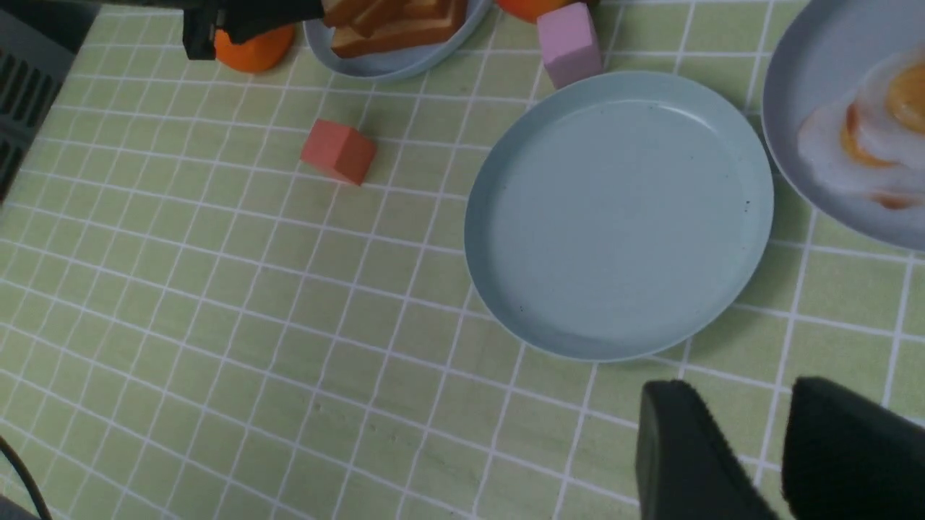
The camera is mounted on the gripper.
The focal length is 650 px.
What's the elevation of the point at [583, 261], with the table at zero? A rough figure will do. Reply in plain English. It's 0 inches up.
